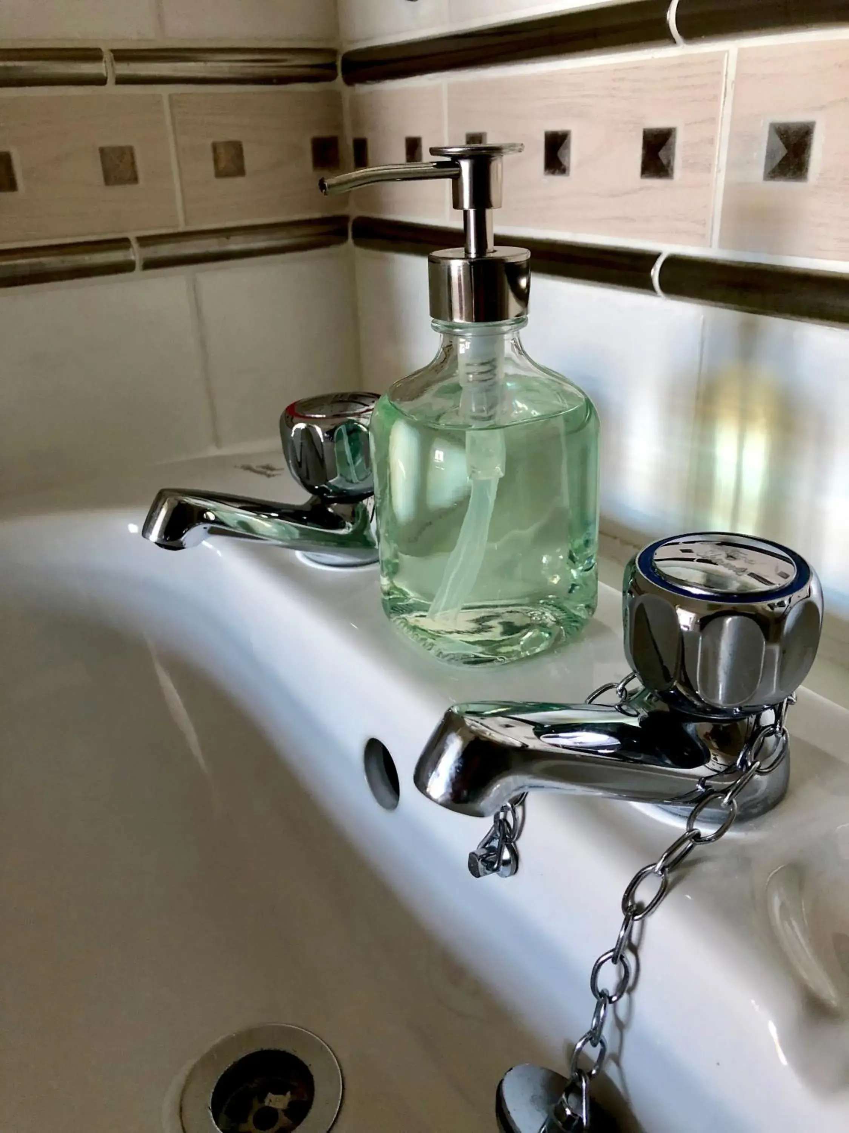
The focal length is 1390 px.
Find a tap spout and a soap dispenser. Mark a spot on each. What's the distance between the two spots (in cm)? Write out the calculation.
Tap spout: at (584, 755), depth: about 34.2 cm
Soap dispenser: at (483, 452), depth: about 44.1 cm
Offset in the image plane: about 8.5 cm
Depth offset = 44.1 - 34.2 = 9.9 cm
Straight-line distance = sqrt(offset in the image plane^2 + depth offset^2) = sqrt(8.5^2 + 9.9^2) = 13.0 cm
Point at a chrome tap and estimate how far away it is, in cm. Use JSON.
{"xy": [683, 703], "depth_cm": 36.3}
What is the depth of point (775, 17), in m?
0.402
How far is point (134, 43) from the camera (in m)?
0.566
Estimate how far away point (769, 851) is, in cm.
37.0
